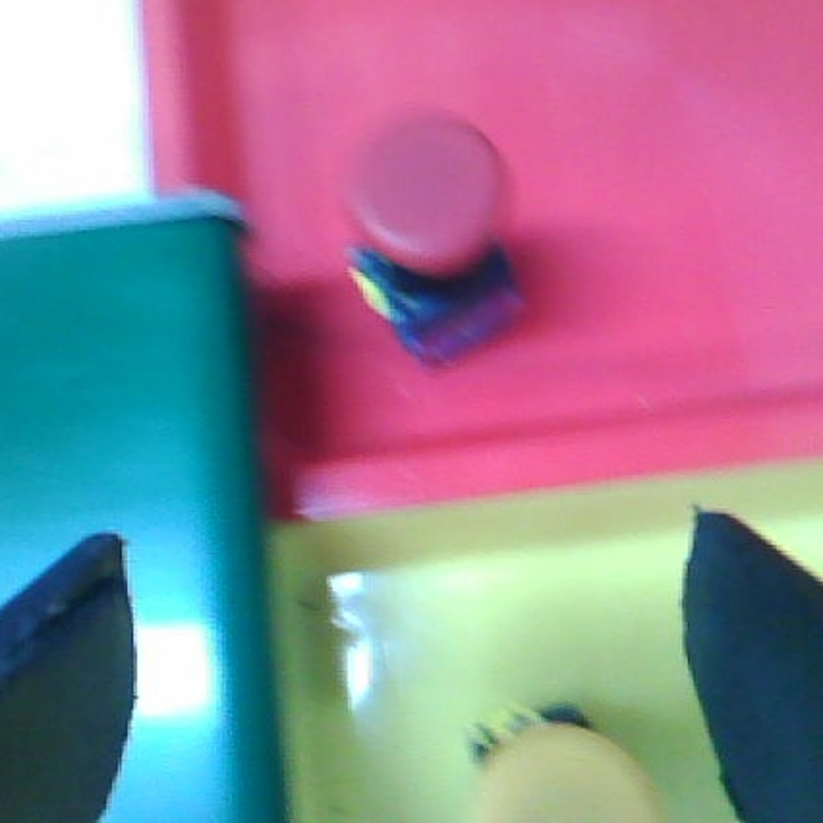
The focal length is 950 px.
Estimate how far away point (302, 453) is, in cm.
27.6
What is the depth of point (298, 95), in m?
0.31
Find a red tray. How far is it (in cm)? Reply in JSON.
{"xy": [750, 103], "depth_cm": 30.2}
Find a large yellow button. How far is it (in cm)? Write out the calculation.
Position in the image: (557, 773)
Edges: (483, 773), (644, 773)
Size in the image = 644 − 483 = 161 px
True size ≈ 3.1 cm
Distance from the camera = focal length × true size / size in the image = 950 × 3.1 / 161 = 18.3 cm
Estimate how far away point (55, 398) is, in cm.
21.5
